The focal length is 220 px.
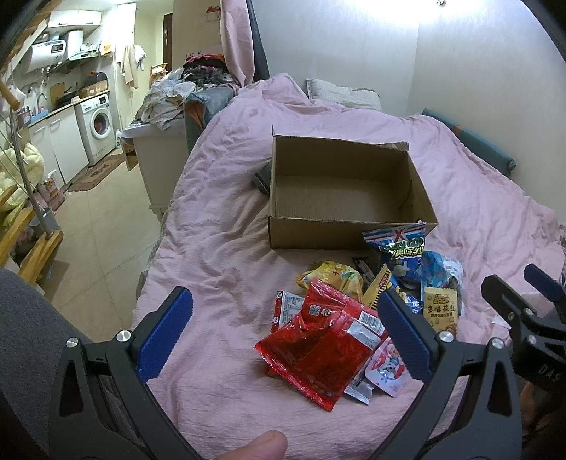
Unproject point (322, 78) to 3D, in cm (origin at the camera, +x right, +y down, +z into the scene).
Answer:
(30.8, -120.2, 144.3)

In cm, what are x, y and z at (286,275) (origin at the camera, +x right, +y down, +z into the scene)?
(0.3, 6.9, 31.4)

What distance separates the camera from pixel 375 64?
52.79 inches

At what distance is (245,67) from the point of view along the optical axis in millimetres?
953

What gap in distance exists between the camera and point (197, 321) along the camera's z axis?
24.5cm

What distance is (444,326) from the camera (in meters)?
0.205

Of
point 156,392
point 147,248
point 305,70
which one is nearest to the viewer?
point 156,392

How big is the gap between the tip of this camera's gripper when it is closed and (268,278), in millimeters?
181

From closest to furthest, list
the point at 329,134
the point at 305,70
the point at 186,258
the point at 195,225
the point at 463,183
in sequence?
the point at 186,258, the point at 195,225, the point at 463,183, the point at 329,134, the point at 305,70

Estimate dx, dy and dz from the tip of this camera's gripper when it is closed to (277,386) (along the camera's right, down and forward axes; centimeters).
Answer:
(-0.6, 13.3, 5.5)

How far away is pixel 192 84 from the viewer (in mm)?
749

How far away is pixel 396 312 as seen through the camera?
83mm

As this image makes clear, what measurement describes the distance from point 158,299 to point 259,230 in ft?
0.681

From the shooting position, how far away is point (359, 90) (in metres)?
1.456

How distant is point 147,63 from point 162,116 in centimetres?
261.0

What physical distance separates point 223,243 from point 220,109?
477 millimetres

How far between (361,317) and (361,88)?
6.162ft

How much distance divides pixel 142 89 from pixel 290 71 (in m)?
2.370

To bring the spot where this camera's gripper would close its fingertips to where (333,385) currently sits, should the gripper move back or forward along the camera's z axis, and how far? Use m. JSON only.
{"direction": "forward", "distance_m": 0.036}

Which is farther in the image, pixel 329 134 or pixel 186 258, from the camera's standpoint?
pixel 329 134

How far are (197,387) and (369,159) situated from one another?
47.3cm

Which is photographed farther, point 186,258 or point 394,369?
point 186,258

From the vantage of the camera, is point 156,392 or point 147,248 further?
point 147,248

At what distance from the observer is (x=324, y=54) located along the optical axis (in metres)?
1.312

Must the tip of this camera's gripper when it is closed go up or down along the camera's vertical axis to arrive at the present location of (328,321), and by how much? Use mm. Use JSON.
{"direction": "down", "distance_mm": 54}

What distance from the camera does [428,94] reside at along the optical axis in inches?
49.04

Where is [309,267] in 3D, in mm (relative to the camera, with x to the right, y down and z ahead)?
(38, 61, 326)
